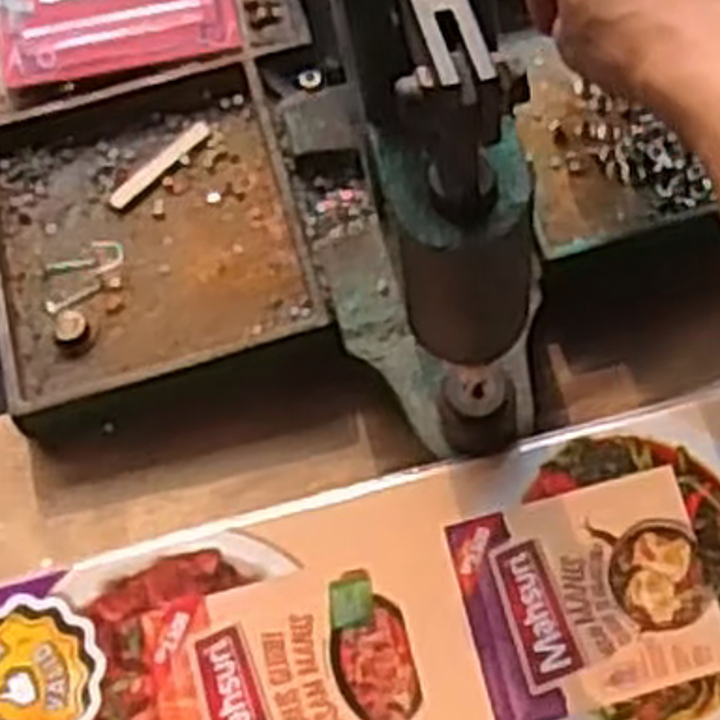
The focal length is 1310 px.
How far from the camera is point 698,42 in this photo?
0.454 meters

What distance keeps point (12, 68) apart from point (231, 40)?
0.101m

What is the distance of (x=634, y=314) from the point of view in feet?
1.839

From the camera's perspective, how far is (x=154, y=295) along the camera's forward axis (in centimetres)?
57.6

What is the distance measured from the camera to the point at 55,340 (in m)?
0.569

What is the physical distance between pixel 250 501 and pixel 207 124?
0.178 m

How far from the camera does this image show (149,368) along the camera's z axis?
563 mm

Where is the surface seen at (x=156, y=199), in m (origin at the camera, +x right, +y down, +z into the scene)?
(-0.090, -0.072, 0.595)

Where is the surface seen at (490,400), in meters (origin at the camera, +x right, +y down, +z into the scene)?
(0.049, 0.015, 0.487)

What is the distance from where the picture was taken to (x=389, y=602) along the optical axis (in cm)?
49.0

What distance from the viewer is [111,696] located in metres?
0.486

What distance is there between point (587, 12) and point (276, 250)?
173 mm

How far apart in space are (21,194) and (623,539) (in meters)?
0.307

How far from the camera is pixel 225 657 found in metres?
0.487

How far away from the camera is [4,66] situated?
0.623 metres

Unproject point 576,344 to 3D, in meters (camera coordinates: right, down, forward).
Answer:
(0.093, -0.007, 0.560)

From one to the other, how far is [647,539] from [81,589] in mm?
208

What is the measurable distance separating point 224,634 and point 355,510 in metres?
0.064
